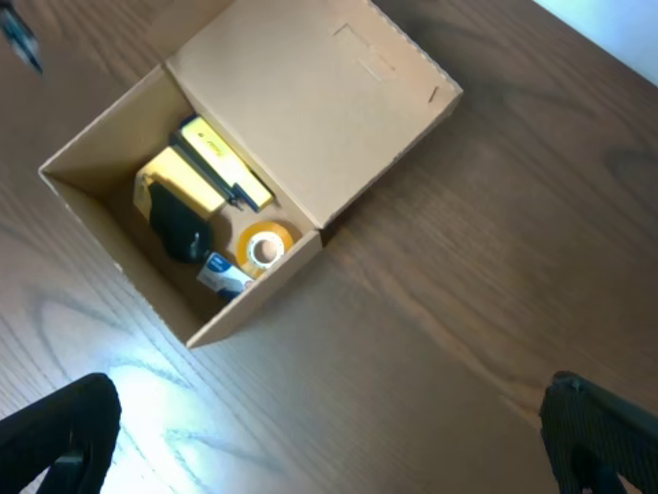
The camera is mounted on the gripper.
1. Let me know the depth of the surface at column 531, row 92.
46.0 centimeters
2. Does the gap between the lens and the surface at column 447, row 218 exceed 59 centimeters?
No
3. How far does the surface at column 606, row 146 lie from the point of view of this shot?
45.0 centimeters
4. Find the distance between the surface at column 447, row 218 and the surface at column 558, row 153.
13.3 centimeters
